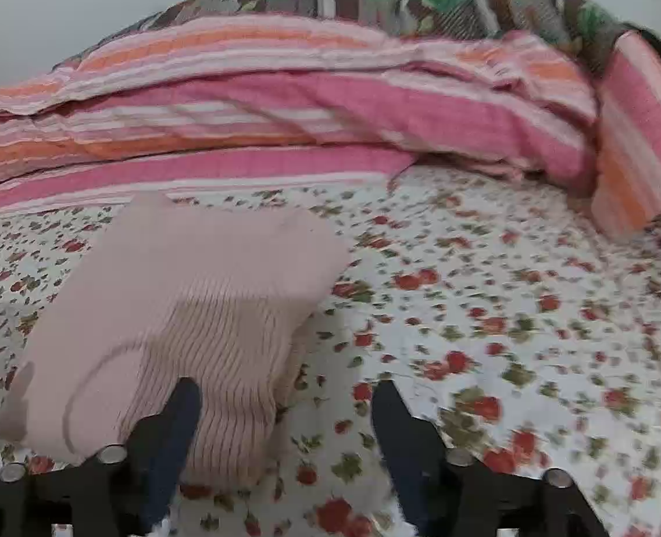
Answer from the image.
point <106, 282> distance from lens: 8.7 in
point <549, 462> distance from lens: 6.3 in
point <263, 498> distance from lens: 6.1 in
point <403, 289> distance from lens: 11.1 in
